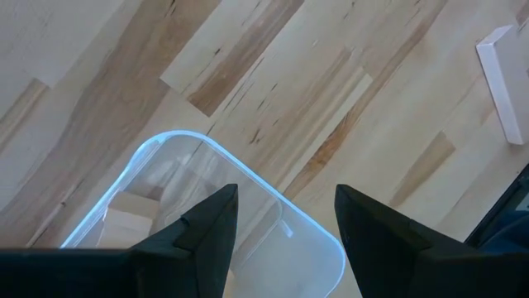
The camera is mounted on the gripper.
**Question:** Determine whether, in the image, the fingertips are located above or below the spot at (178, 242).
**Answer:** above

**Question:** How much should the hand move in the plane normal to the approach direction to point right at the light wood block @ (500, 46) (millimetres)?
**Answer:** 205mm to the right, 63mm up

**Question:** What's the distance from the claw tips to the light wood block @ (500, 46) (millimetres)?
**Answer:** 271mm

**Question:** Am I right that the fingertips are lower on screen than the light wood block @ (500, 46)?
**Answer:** yes

